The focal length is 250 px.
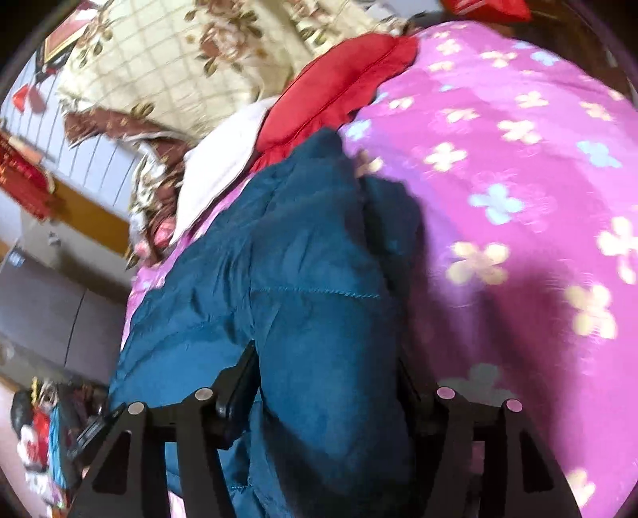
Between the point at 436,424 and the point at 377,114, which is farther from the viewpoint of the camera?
the point at 377,114

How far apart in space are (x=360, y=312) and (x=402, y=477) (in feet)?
0.21

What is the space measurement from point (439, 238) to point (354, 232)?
0.08 meters

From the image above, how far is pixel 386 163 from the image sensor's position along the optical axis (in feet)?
0.72

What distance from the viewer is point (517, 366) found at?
3.71 inches

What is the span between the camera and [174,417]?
0.206 feet

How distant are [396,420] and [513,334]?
0.284 feet

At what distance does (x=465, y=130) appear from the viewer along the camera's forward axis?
17.1cm

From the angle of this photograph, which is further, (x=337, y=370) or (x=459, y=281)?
(x=459, y=281)

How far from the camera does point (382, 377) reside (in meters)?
0.08

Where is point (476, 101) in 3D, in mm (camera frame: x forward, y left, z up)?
(170, -168, 196)

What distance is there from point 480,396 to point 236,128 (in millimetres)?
617

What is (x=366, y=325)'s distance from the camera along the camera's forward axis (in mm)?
89

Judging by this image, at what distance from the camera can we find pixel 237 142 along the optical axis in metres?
0.44

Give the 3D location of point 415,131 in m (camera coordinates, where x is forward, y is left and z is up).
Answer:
(0.212, -0.101, 0.161)

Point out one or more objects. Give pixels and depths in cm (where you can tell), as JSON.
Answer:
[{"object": "beige flowered quilt", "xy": [172, 52]}, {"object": "grey cabinet", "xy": [48, 311]}, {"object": "pink bedspread", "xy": [518, 199], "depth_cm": 12.2}, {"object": "red cushion", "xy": [339, 87], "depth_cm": 30.0}]

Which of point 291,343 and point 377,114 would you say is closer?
point 291,343

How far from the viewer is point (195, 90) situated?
547mm
